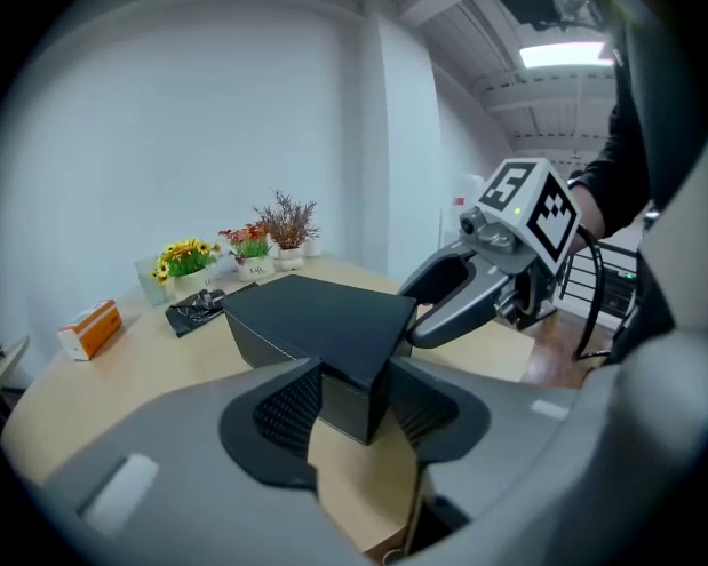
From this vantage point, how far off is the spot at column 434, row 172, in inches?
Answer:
38 in
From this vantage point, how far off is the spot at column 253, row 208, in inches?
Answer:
30 in
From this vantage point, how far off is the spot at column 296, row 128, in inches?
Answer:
28 in
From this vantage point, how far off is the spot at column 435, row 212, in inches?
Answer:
42 in
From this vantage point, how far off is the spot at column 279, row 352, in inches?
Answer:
5 in
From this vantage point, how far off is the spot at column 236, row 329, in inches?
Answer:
7 in
